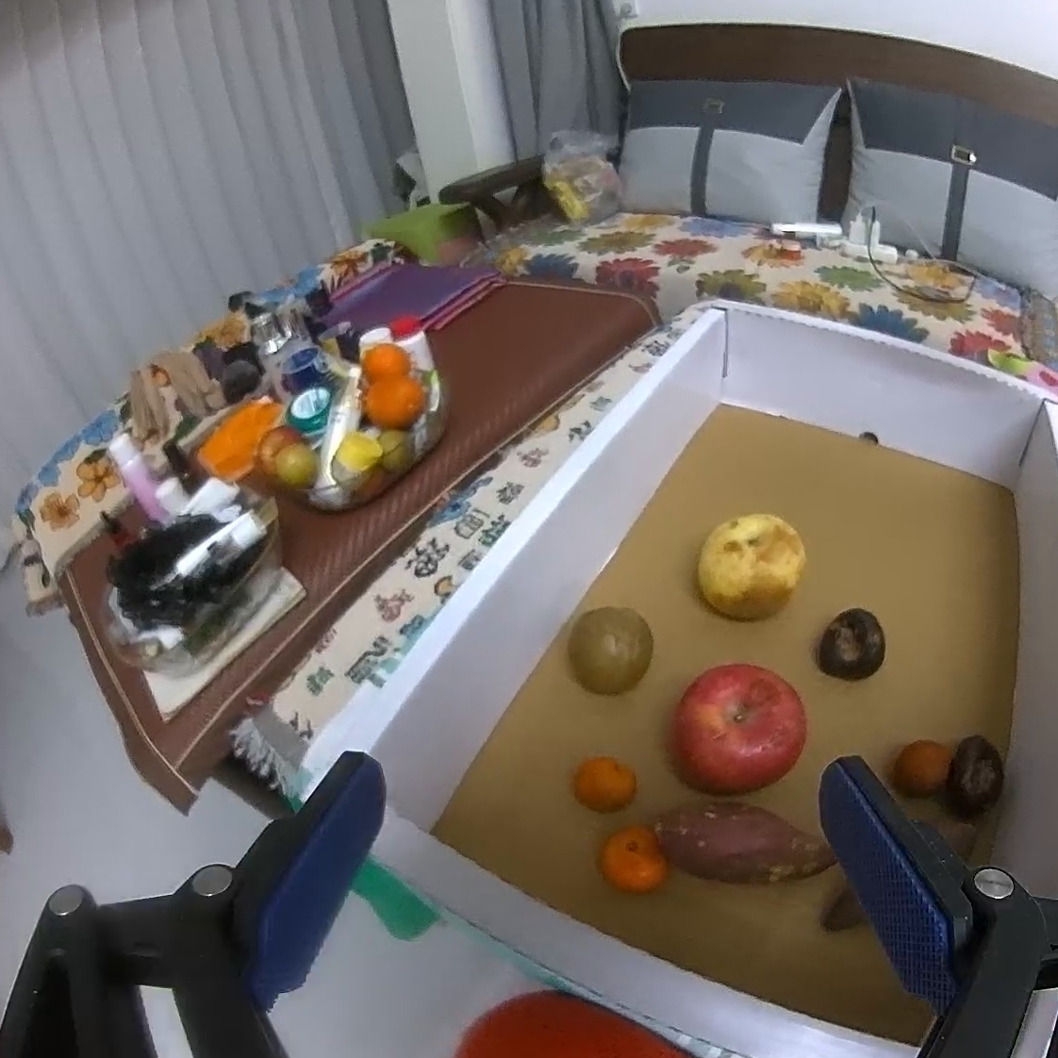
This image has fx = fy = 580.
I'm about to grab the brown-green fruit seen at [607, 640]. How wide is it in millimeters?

The brown-green fruit seen at [607, 640] measures 48 mm across.

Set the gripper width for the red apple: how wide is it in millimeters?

The estimated width of the red apple is 66 mm.

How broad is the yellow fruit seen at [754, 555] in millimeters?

From the image, the width of the yellow fruit seen at [754, 555] is estimated at 64 mm.

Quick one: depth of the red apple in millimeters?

The camera sees the red apple at a depth of 266 mm.

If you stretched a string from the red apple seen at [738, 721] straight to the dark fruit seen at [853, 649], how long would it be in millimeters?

The distance separating the red apple seen at [738, 721] and the dark fruit seen at [853, 649] is roughly 103 mm.

